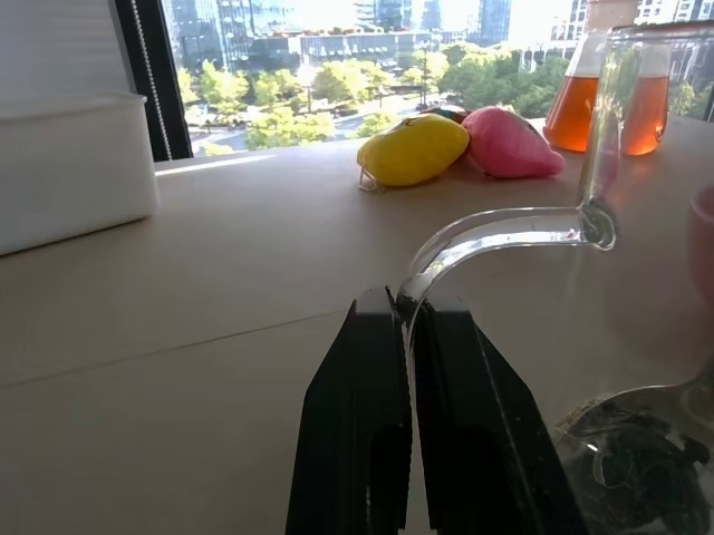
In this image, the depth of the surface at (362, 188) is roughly 15.8 inches.
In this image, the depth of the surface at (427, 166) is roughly 15.4 inches.
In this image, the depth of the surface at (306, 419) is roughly 2.5 inches.
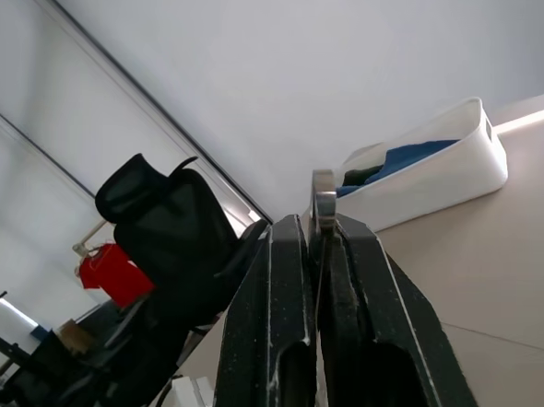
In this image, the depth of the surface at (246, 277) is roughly 2.8 inches.
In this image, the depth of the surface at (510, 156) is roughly 18.3 inches.
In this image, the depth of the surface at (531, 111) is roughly 19.6 inches.
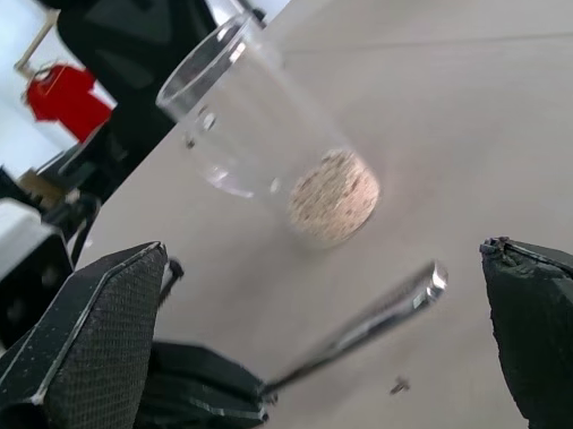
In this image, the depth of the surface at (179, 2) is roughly 38.4 inches.
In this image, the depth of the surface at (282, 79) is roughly 8.8 inches.
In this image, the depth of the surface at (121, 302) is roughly 2.9 inches.
